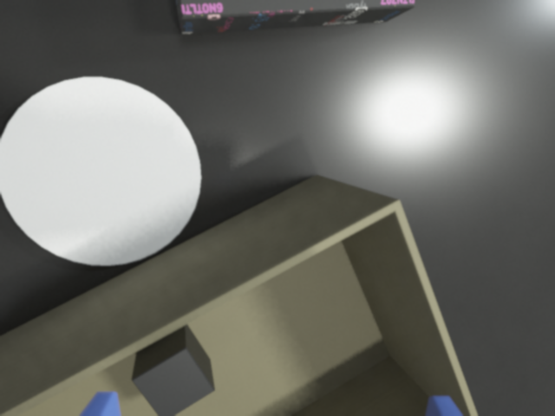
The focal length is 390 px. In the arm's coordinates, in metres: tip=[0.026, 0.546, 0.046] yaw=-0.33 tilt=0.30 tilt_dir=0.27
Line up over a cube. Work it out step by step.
Cube: at (173, 372)
Going straight down, the gripper lands at: (216, 248)
Offset right in the picture ≈ -0.024 m
Offset up in the picture ≈ -0.051 m
Picture right, in the arm's axes = (cos(yaw), sin(yaw)) = (cos(-0.33), sin(-0.33)) = (0.946, -0.324)
Picture up, in the arm's axes = (-sin(yaw), cos(yaw)) = (0.324, 0.946)
Move = offset right × picture right + offset up × picture up = -0.024 × (0.946, -0.324) + (-0.051) × (0.324, 0.946) = (-0.039, -0.040) m
Target = tip + move = (0.026, 0.546) + (-0.039, -0.040) = (-0.013, 0.506) m
Distance to move = √((-0.039)² + (-0.040)²) = 0.056 m
Lined up before moving (within 0.02 m)? 0.056 ≥ 0.02, so no
